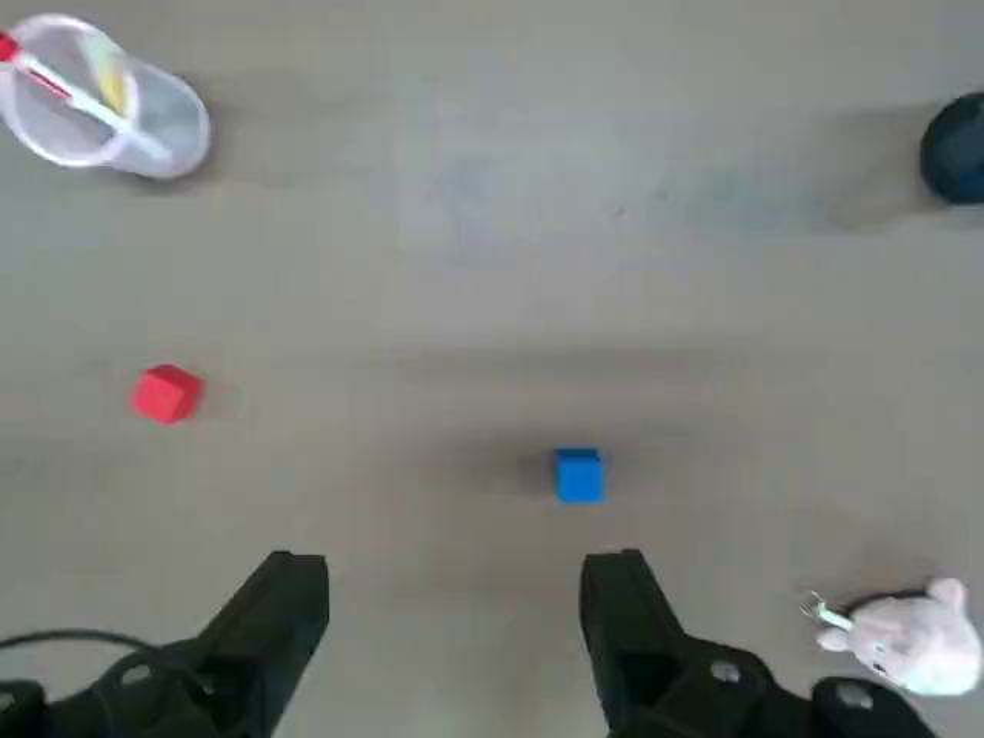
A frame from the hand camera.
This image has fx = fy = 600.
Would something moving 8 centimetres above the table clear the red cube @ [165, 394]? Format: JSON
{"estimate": true}
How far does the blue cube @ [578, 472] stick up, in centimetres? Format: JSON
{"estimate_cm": 3.7}
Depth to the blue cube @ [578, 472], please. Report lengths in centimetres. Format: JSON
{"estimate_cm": 47.6}
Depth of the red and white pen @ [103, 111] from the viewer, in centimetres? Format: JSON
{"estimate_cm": 39.3}
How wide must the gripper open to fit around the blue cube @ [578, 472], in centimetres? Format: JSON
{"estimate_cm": 3.7}
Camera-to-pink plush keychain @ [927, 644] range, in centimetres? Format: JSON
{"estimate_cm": 47.7}
